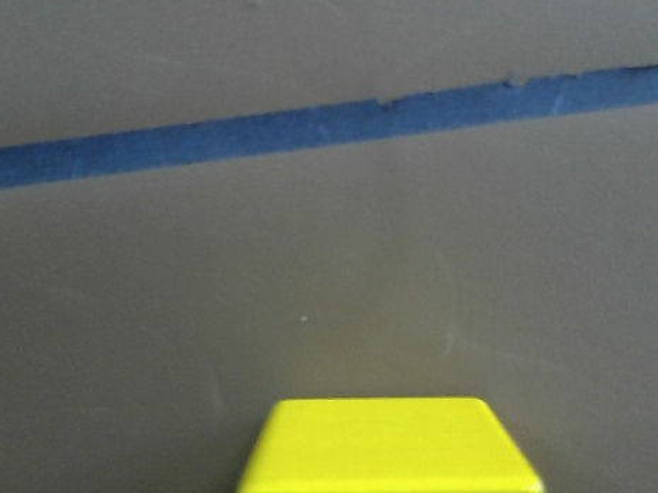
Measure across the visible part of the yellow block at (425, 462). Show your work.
Physical span ≈ 4.9 cm
Opposite edges: (250, 462), (527, 462)
Span in the image = 527 − 250 = 277 px
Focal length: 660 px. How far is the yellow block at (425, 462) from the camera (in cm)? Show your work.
Depth = focal length × physical span ÷ span in the image = 660 × 4.9 ÷ 277 = 11.7 cm
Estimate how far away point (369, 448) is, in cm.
12.2
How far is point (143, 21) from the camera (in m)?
0.160
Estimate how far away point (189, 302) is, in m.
0.157
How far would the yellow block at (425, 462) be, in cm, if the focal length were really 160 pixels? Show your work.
Depth = focal length × physical span ÷ span in the image = 160 × 4.9 ÷ 277 = 2.8 cm
